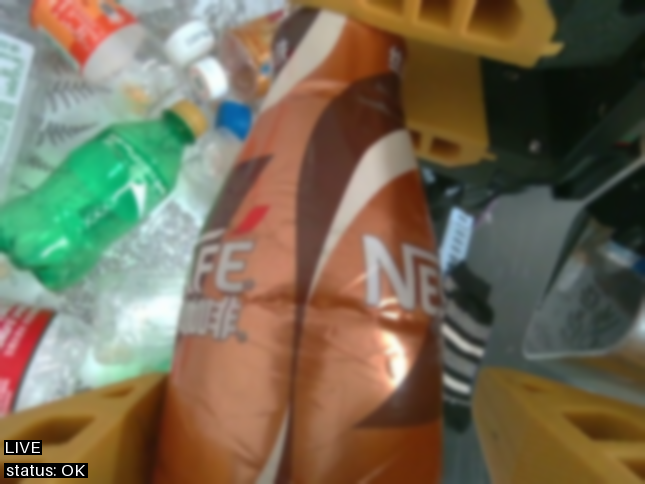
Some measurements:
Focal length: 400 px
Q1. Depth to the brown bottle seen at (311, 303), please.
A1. 67 millimeters

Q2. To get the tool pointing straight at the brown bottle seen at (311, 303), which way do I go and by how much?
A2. left: 3 millimeters; up: 34 millimeters

